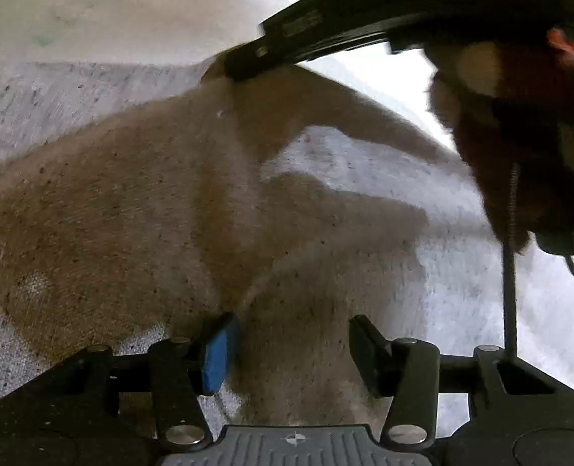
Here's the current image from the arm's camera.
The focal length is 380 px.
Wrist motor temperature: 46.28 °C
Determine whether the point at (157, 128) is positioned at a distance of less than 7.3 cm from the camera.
No
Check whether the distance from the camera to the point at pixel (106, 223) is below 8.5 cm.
No
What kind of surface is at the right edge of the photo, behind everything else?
It is a plain, pale, whitish surface.
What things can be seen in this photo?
Greyish fabric, robot gripper with blue tips, another dark robot arm
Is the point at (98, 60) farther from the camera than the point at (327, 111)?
No
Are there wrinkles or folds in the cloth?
Yes, there are
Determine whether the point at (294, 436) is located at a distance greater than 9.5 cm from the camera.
No
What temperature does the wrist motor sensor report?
The wrist motor sensor reports 46.28 °C.
